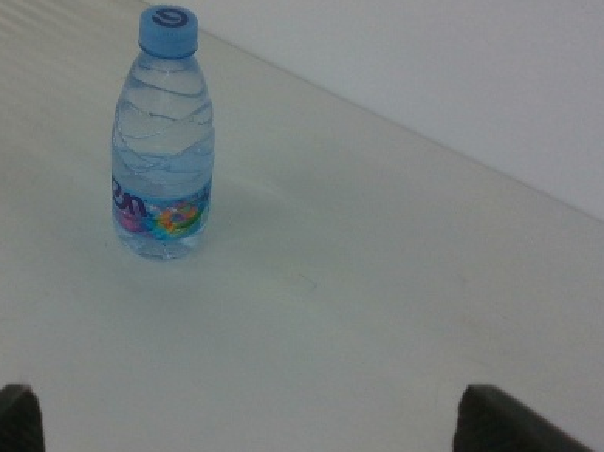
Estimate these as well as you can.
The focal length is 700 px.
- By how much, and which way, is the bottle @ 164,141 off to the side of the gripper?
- I'd say 0.037 m left.
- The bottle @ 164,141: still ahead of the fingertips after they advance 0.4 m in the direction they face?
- No
